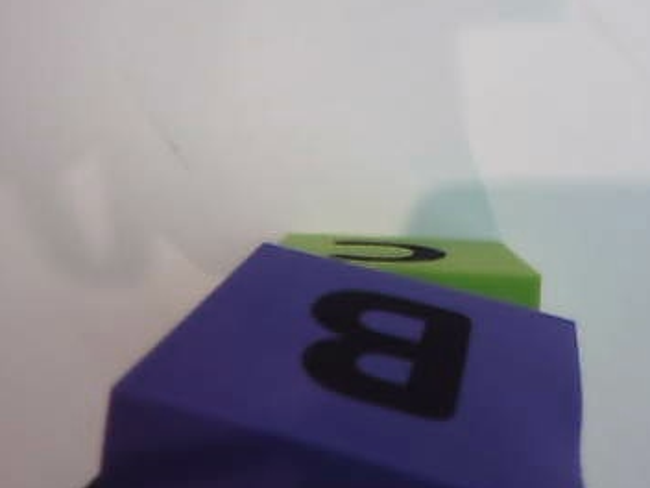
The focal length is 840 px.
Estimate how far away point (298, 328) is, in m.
0.10
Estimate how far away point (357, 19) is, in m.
0.20
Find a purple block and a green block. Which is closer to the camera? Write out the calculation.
Purple block: pixel (349, 437), depth ≈ 8.3 cm
Green block: pixel (477, 267), depth ≈ 15.6 cm
Depths: 8.3 < 15.6
Closer to the camera: purple block
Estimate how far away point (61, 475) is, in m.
0.20
